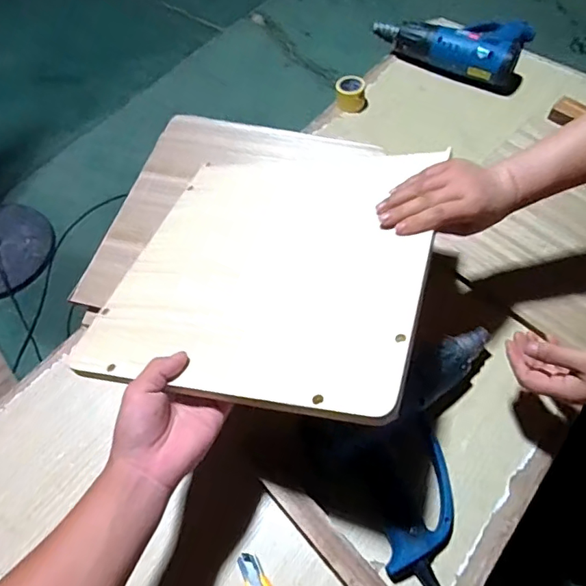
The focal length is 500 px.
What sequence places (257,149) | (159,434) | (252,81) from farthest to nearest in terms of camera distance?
(252,81), (257,149), (159,434)

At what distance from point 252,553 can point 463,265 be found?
1.544ft

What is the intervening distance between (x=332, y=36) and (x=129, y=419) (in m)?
2.578

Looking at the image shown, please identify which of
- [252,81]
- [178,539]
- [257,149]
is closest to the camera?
[178,539]

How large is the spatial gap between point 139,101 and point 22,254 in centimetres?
101.5

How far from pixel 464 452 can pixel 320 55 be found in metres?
2.377

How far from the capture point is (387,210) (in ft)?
1.743

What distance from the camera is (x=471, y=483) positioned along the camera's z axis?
1.922 ft

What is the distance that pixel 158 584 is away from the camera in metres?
0.549

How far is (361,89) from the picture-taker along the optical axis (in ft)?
2.941

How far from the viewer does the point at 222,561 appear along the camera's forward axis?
21.81 inches

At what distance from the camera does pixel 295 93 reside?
2.527m

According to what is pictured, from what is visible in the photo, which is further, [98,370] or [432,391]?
[432,391]

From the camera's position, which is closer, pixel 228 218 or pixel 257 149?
pixel 228 218

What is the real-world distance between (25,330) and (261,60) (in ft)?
5.700

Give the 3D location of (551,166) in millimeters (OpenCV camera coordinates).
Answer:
(278, -136, 537)

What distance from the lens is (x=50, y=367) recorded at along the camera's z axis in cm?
68.5

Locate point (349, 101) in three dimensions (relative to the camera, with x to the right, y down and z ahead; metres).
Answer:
(0.102, -0.347, 0.906)

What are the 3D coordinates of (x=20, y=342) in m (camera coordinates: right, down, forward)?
(-0.964, 0.176, 1.771)

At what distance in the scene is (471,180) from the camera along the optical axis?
51.9 cm

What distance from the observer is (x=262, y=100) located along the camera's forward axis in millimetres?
2547

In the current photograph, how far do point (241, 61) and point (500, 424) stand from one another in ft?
8.023

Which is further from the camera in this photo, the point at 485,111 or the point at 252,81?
the point at 252,81
